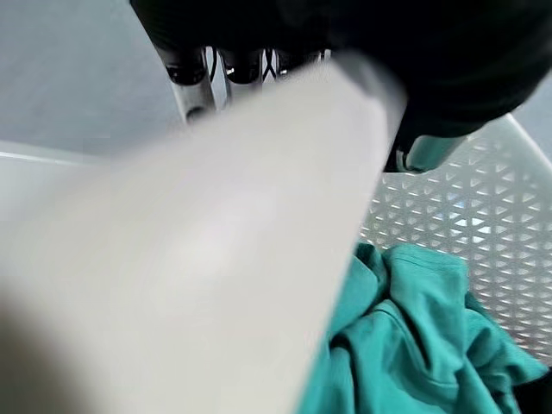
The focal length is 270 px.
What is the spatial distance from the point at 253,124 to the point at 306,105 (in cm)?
1.5

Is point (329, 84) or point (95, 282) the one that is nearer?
point (95, 282)

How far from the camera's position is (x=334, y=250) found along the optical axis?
7.2cm

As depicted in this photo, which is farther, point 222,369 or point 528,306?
point 528,306

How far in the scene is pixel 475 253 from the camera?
0.654 feet

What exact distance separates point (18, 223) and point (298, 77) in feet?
0.246

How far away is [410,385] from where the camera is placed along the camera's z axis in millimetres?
131

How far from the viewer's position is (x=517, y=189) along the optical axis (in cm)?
16.7

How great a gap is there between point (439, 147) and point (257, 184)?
2.34 inches

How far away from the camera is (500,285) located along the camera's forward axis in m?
0.202

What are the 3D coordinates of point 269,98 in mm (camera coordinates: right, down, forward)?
(-3, -29, 63)

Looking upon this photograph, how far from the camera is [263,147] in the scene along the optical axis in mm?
60

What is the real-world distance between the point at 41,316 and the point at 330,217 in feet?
0.191

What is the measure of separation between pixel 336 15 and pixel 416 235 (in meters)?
0.196

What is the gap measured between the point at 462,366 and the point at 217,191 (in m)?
0.154

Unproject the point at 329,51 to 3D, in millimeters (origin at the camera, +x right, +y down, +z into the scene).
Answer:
(13, -47, 73)

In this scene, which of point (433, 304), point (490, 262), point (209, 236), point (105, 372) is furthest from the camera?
point (490, 262)

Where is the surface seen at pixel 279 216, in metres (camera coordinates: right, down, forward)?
(0.000, -0.002, 0.065)

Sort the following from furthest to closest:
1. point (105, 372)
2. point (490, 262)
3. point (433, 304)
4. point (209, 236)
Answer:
1. point (490, 262)
2. point (433, 304)
3. point (209, 236)
4. point (105, 372)

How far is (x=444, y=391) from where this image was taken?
0.424ft

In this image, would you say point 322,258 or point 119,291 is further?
point 322,258

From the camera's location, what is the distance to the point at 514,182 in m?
0.167

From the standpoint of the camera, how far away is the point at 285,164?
0.062 m
